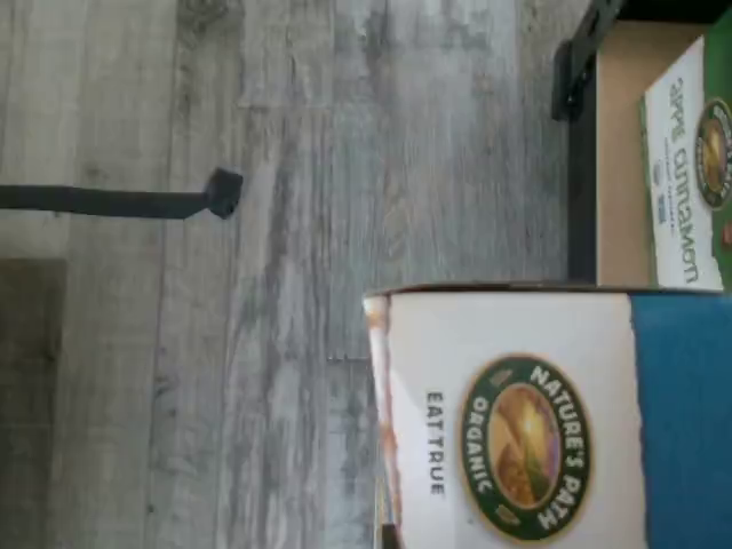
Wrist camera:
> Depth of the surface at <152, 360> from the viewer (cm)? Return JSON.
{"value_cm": 47.0}
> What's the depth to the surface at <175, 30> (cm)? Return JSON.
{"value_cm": 50.6}
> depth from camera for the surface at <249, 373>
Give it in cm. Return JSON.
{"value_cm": 46.5}
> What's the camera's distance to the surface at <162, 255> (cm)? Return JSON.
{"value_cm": 48.1}
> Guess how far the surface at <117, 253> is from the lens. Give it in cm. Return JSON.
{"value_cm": 48.2}
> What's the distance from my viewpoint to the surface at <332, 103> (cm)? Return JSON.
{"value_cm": 49.3}
